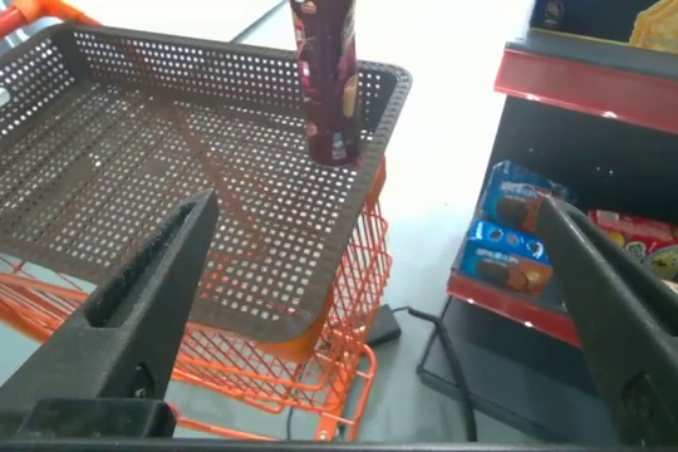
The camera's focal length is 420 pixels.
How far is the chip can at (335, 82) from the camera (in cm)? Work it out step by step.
True size: about 5.5 cm
Endpoints: (301, 84), (356, 81)
Size in the image = sqrt((356 - 301)^2 + (84 - 81)^2) = 55 px
Depth = focal length * true size / size in the image = 420 * 5.5 / 55 = 42.0 cm
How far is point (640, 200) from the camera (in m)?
0.67
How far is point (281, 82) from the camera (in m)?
0.53
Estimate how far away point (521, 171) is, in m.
0.71
